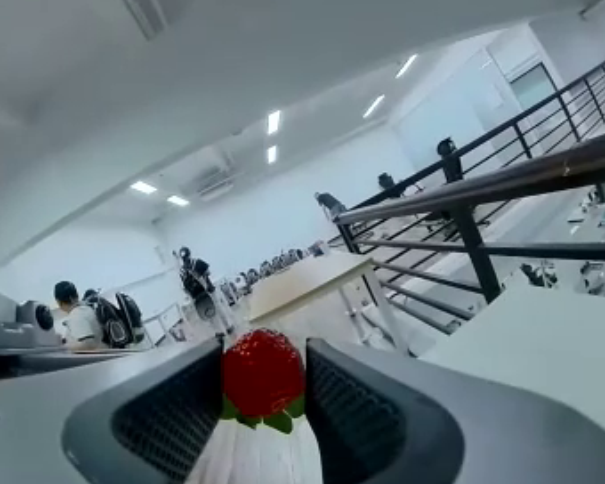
<question>The spot at <492, 233> to the spot at <317, 185>, how far?
(A) 1.08 metres (B) 1.99 metres (C) 3.65 metres</question>
<answer>(C)</answer>
<question>Please tell me the depth of the spot at <317, 185> as seen from the camera.
(A) 5.62 metres (B) 3.32 metres</question>
<answer>(A)</answer>
<question>Range to the spot at <120, 52>?
(A) 0.29 metres (B) 1.86 metres (C) 1.00 metres (D) 0.54 metres</question>
<answer>(B)</answer>
<question>closest to cam between the spot at <273, 11> and the spot at <492, 233>?
(A) the spot at <492, 233> (B) the spot at <273, 11></question>
<answer>(B)</answer>
